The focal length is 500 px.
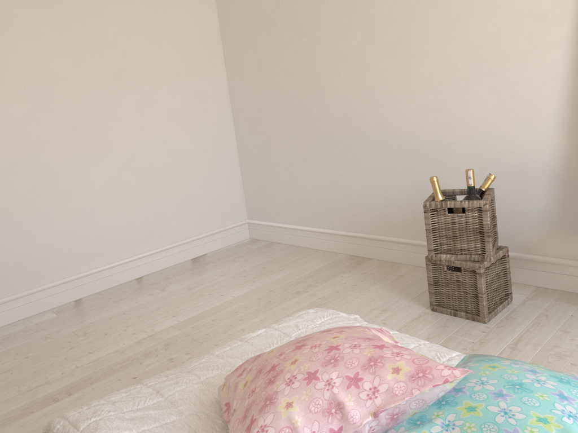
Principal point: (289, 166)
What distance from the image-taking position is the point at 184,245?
372 centimetres

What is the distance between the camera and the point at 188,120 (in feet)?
12.3

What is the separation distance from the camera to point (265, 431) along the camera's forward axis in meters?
0.68

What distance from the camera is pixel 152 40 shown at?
3552 mm

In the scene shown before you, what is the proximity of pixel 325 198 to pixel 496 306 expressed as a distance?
1.43 meters

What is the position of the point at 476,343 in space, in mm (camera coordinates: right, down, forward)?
(756, 715, 2013)

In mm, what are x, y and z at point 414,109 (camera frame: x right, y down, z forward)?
(704, -320, 2805)

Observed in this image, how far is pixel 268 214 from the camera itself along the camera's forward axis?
392 centimetres

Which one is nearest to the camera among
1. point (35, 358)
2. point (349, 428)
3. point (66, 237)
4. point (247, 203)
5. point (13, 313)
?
point (349, 428)

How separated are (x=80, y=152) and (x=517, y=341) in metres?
2.68

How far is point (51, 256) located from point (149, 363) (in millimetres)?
1273

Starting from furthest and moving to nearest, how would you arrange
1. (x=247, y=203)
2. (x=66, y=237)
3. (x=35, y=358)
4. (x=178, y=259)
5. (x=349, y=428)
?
(x=247, y=203) > (x=178, y=259) > (x=66, y=237) > (x=35, y=358) > (x=349, y=428)

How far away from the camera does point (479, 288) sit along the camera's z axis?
215 cm

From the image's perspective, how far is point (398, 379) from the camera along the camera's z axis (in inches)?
26.9

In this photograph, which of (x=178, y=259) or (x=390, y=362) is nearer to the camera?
(x=390, y=362)

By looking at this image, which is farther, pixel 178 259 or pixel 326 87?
pixel 178 259

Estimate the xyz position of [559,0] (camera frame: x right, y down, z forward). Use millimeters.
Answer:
(1182, -726, 2180)

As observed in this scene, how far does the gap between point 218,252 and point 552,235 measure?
92.3 inches

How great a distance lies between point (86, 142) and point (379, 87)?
6.23ft

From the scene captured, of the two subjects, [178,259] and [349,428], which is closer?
[349,428]

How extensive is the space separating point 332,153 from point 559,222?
1.42 metres

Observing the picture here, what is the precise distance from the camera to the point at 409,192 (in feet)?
9.60

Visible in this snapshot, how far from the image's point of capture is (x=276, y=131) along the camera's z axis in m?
3.68
